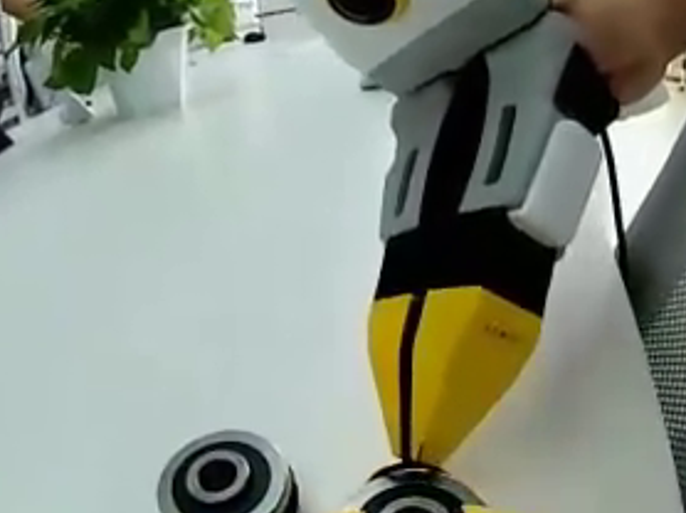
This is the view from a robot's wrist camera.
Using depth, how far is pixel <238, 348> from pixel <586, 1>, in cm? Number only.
21.0
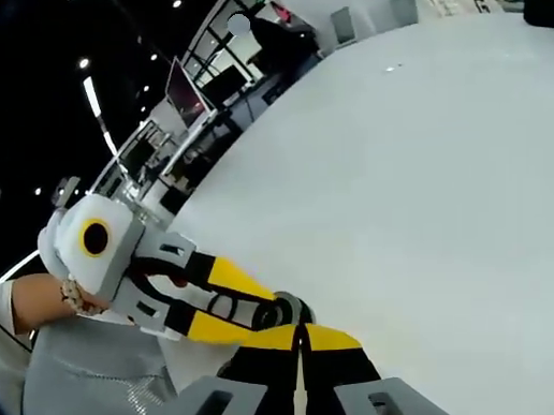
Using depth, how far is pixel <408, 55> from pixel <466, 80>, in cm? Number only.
20.3
